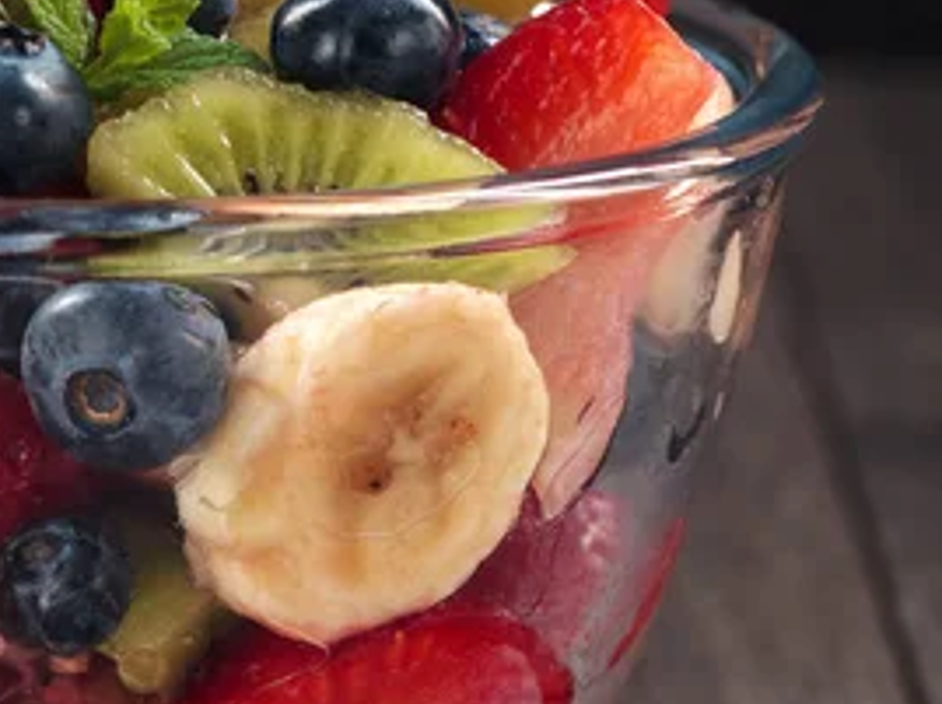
**Question:** how far is it the surface at column 758, row 625 to the green kiwi slice near column 309, row 162
Reply in plain English.
**Answer:** A straight line from the surface at column 758, row 625 to the green kiwi slice near column 309, row 162 would be 14.0 cm long.

**Question:** At what distance from the camera does the green kiwi slice near column 309, row 162 appear? Reply in plain English.
**Answer:** The range from the camera to the green kiwi slice near column 309, row 162 is 39.4 cm.

**Question:** Roughly how far is the surface at column 288, row 642 from the surface at column 204, row 509 in the actual scene? Reply in plain English.
**Answer:** A straight line from the surface at column 288, row 642 to the surface at column 204, row 509 would be 1.4 cm long.

**Question:** Depth to the surface at column 611, row 359, please. Reply in plain English.
**Answer:** The camera is separated from the surface at column 611, row 359 by 39.7 cm.

**Question:** Checking: how far is the surface at column 758, row 625 from my camera right now? Reply in plain English.
**Answer:** Relative to the camera, the surface at column 758, row 625 sits at a depth of 51.8 cm.

**Question:** How far does the surface at column 288, row 642 lie from the point of view of this shot? Reply in plain English.
**Answer:** The camera sees the surface at column 288, row 642 at a depth of 38.2 cm.

**Question:** The surface at column 204, row 509 — depth? Reply in plain English.
**Answer:** The surface at column 204, row 509 lies at roughly 37.4 cm from the camera.

